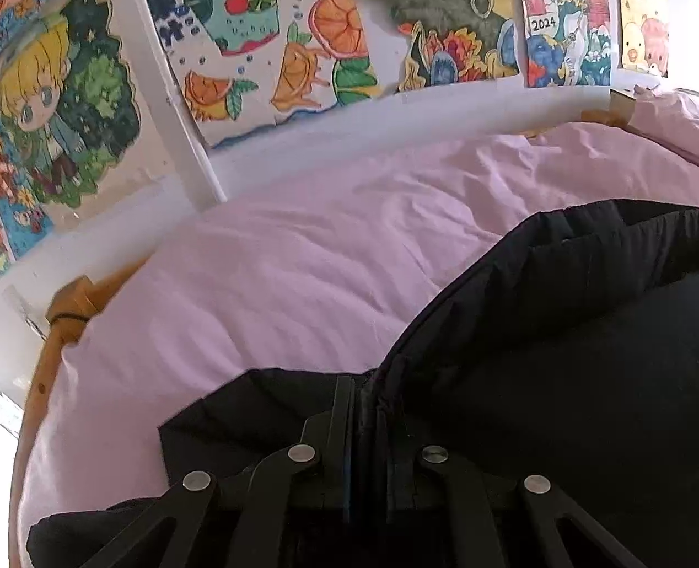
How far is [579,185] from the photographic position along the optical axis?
1.146ft

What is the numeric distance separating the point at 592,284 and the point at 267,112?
0.426 meters

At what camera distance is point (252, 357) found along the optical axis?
0.870 feet

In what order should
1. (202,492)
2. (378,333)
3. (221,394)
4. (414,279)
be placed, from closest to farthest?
(202,492) < (221,394) < (378,333) < (414,279)

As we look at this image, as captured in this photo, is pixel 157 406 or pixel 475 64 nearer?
pixel 157 406

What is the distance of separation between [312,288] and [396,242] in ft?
0.311

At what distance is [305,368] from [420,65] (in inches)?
17.59

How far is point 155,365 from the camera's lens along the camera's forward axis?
253 millimetres

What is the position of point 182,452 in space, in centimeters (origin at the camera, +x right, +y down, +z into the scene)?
(-11.2, 11.0, 18.3)

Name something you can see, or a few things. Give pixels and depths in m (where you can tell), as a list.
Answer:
- black padded jacket (608,358)
- pink bedsheet (279,279): 0.303 m

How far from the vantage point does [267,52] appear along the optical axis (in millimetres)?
354

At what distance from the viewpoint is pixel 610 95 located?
1.428 feet

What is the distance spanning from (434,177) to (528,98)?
0.301 m

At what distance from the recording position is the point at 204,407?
0.659 ft

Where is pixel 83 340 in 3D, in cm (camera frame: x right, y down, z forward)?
(-31.0, 6.1, 29.6)

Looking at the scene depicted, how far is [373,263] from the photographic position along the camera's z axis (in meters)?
0.317

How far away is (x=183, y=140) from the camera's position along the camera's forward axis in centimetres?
40.2

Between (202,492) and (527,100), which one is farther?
(527,100)
